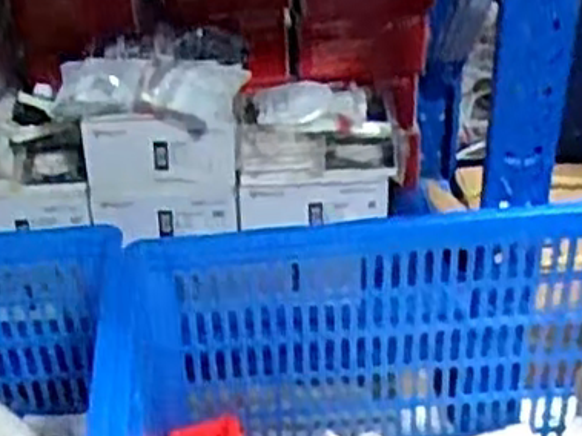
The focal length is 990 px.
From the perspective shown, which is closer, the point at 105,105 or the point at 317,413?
the point at 105,105

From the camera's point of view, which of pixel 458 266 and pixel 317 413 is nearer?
pixel 458 266

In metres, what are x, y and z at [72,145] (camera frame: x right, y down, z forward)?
(-0.254, -0.085, 1.139)

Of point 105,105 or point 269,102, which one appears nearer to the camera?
point 105,105

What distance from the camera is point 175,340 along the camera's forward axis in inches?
45.92

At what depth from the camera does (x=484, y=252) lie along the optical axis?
1.135 metres

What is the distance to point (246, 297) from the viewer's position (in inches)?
45.05

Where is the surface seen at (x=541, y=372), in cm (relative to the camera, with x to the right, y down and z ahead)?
(30.5, 18.9, 124.4)

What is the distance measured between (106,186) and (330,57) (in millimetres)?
384

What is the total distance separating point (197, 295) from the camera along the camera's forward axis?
3.717ft

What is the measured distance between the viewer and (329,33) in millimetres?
1302

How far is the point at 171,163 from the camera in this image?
3.723 feet

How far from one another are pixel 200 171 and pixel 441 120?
1.918ft

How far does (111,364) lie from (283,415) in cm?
24.0

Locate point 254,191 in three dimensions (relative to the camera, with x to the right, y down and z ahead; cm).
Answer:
(-4.4, -3.2, 118.3)

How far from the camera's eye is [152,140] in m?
1.115

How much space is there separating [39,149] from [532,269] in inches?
23.22

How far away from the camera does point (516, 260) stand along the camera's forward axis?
1150 millimetres

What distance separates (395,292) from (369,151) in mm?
173

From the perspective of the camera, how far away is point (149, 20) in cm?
113.3

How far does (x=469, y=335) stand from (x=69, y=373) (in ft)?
1.572
